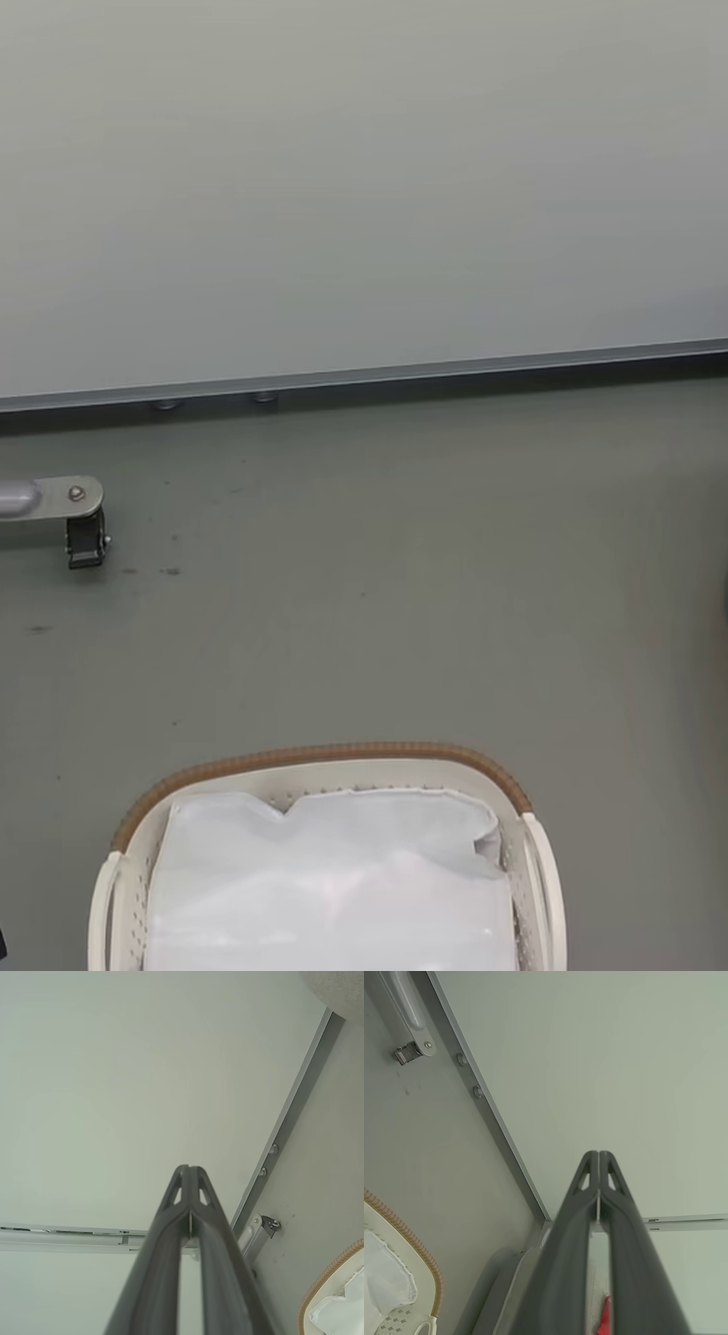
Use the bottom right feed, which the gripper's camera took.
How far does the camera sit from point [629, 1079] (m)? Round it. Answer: 0.58 meters
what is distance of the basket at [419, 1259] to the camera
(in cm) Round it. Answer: 44 centimeters
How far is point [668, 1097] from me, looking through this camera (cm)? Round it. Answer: 58 centimeters
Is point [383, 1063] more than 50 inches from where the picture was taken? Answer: nope
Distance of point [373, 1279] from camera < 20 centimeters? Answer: nope
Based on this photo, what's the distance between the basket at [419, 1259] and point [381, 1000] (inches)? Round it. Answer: 21 inches
